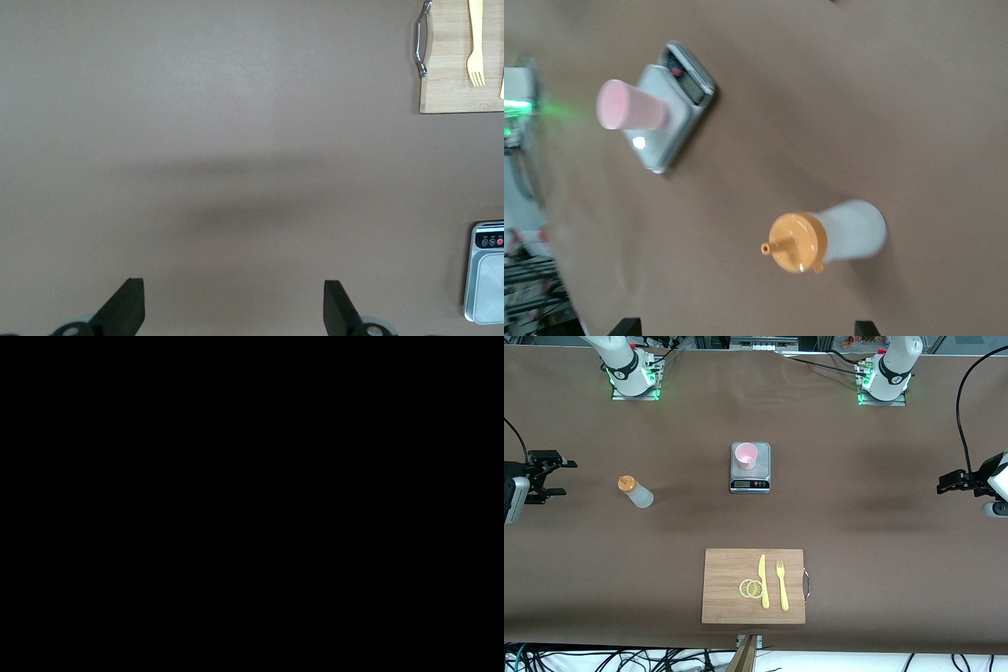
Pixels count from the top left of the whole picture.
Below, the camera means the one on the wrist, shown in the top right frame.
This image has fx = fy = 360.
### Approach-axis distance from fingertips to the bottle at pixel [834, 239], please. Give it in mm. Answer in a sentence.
To be level with the bottle at pixel [834, 239], the gripper must still advance 178 millimeters.

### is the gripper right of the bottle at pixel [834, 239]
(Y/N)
N

